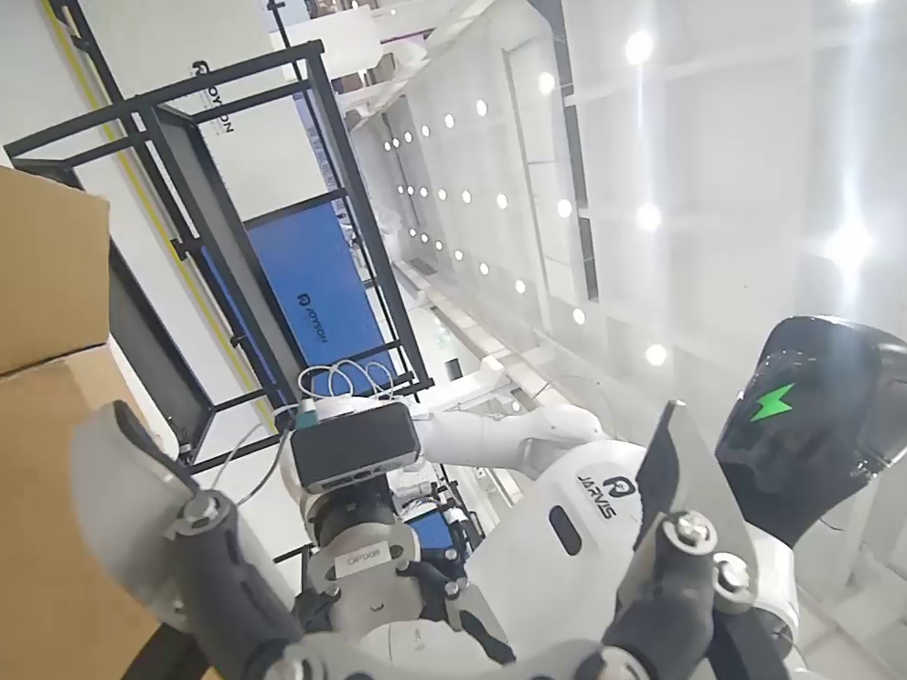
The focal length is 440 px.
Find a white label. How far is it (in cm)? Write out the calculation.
Pixel: (361, 559)
Endpoints: (334, 569), (389, 549)
Size in the image = sqrt((389 - 334)^2 + (569 - 549)^2) = 59 px
Real size: about 3.6 cm
Distance from the camera = focal length * real size / size in the image = 440 * 3.6 / 59 = 26.8 cm
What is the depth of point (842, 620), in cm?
484.4
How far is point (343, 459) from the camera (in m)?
0.233
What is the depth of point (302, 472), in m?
0.228
